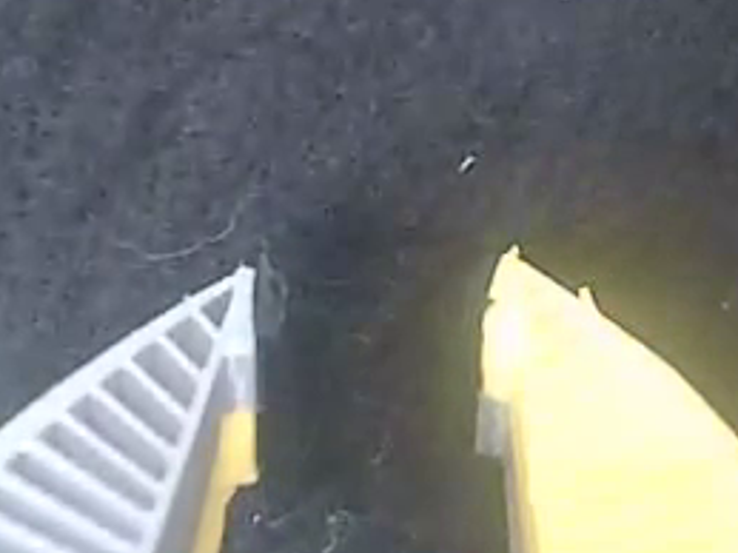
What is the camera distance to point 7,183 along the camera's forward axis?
0.130 metres

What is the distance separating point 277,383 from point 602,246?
0.121ft

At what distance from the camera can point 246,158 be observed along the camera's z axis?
0.131 meters

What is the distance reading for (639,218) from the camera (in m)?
0.136

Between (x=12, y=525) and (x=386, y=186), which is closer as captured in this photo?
(x=12, y=525)

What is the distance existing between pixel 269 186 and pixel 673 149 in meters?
0.042

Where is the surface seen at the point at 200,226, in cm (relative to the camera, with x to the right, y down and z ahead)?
(-1.7, -0.5, 13.3)

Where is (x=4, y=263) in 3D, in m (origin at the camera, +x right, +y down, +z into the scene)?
(-0.037, -0.001, 0.132)

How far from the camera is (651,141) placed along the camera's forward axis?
0.134 meters

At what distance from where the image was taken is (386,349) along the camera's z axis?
0.449 ft

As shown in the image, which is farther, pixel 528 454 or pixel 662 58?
pixel 662 58

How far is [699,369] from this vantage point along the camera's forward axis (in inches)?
5.52

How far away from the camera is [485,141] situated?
133 mm

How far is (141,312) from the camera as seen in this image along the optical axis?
0.442ft

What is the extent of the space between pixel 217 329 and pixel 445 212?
0.028 m

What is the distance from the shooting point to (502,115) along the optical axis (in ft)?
0.433

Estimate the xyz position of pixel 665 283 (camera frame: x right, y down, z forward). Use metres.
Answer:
(0.031, 0.001, 0.138)

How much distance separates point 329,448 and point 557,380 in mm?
35

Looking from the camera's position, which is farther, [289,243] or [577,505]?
[289,243]
